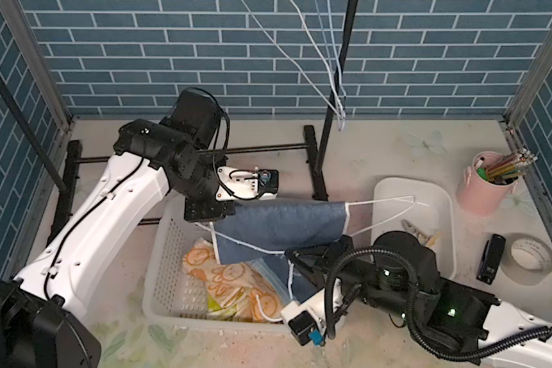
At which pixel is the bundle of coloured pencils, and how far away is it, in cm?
(510, 165), 94.0 cm
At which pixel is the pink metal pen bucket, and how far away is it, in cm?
(482, 197), 101.8 cm
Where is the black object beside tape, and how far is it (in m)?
(493, 247), 0.968 m
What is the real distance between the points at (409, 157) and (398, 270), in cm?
65.8
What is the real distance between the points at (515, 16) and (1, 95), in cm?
105.9
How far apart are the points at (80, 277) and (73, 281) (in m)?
0.007
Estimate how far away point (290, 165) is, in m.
1.137
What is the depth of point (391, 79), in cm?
118.7
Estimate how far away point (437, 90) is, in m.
1.212
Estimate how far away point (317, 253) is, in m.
0.704
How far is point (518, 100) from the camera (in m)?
1.219
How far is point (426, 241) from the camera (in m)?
0.993
